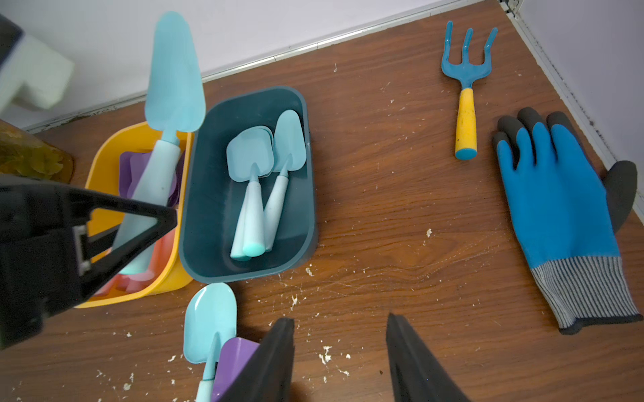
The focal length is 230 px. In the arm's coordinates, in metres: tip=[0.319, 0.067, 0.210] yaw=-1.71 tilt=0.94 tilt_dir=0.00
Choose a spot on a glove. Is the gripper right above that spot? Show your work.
Glove: pixel (564, 222)
Where the gripper would land: (365, 326)
Gap right in the image ≈ 0.230 m
Gap up in the image ≈ 0.099 m
Image right, in the arm's axes = (cos(yaw), sin(yaw)) = (cos(-1.71), sin(-1.71)) = (-0.139, -0.990)
Image up, in the arm's axes = (-sin(yaw), cos(yaw)) = (0.990, -0.139)
Move = gap right × image right + gap up × image up = 0.230 × (-0.139, -0.990) + 0.099 × (0.990, -0.139) = (0.066, -0.241) m
New position = tip + move = (0.319, 0.067) + (0.066, -0.241) = (0.385, -0.174) m
Distance to move = √(0.066² + (-0.241)²) = 0.250 m
Lined up (within 0.02 m)? 0.250 ≥ 0.02, so no
